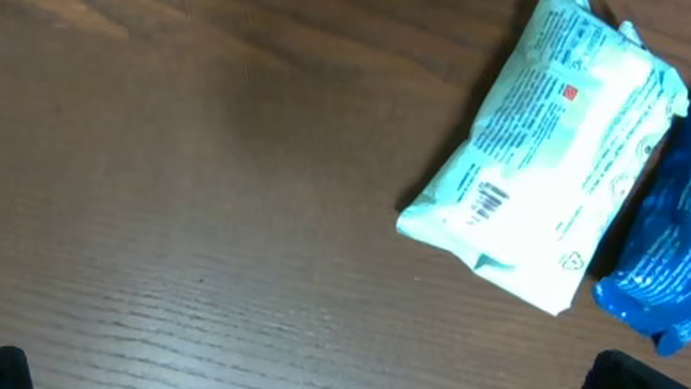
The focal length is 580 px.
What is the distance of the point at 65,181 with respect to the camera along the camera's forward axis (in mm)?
250

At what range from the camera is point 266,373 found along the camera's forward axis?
0.262 meters

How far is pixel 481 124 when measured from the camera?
0.249m

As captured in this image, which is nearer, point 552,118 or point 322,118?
point 552,118

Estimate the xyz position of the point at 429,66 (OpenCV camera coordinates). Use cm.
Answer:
(3.8, -5.9, 26.7)

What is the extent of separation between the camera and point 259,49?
258 millimetres

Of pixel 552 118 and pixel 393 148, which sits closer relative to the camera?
pixel 552 118

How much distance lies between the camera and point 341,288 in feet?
0.870

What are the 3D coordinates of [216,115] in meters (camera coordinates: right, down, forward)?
(-0.058, -0.036, 0.257)

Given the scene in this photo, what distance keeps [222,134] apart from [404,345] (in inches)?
4.98

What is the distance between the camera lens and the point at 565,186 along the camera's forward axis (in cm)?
24.3

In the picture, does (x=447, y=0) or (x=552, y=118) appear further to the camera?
(x=447, y=0)

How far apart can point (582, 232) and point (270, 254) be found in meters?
0.134

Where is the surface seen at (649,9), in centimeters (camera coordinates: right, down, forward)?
(14.2, -8.7, 27.9)

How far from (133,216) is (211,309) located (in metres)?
0.055

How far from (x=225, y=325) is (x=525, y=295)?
0.439 ft

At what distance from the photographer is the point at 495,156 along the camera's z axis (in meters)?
0.244

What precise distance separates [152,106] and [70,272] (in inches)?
3.26

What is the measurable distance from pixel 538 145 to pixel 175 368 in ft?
0.602

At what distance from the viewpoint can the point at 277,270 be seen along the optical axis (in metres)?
0.262

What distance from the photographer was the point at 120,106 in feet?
0.827
